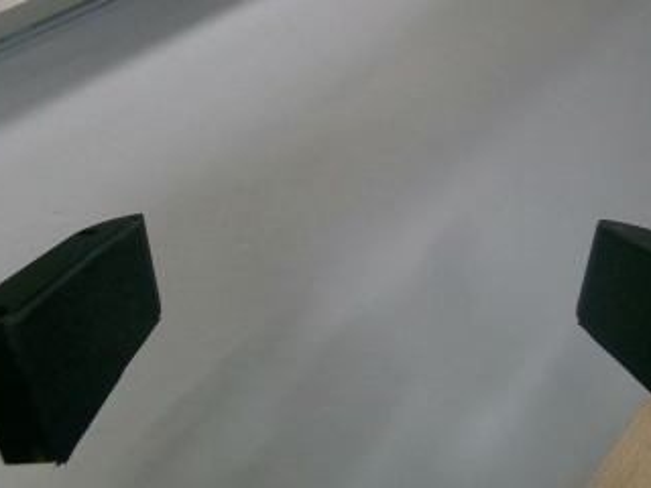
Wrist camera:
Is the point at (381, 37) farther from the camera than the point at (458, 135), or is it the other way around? point at (381, 37)
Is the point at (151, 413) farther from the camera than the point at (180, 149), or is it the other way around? point at (180, 149)
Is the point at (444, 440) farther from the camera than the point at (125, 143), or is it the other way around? point at (125, 143)
